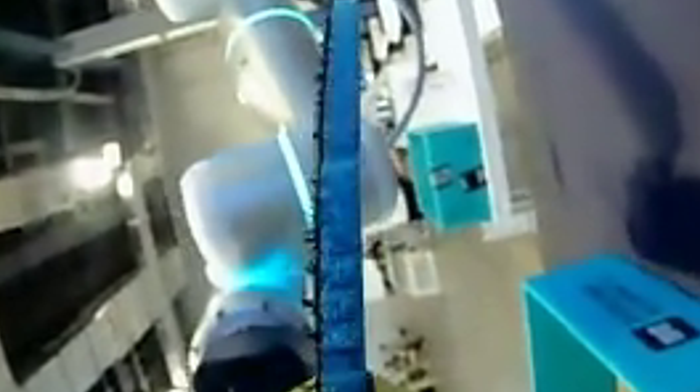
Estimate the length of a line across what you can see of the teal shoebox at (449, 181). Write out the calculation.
True size ~ 29.6 cm
Opposite edges: (440, 125), (457, 227)
Size in the image = sqrt((457 - 440)**2 + (227 - 125)**2) = 103 px
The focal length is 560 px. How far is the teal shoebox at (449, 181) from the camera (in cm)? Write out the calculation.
Depth = focal length * true size / size in the image = 560 * 29.6 / 103 = 160.9 cm
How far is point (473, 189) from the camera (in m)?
1.560
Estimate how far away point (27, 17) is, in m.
5.557
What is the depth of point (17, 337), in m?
4.993
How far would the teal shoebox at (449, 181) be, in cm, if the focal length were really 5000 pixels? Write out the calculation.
Depth = focal length * true size / size in the image = 5000 * 29.6 / 103 = 1436.9 cm
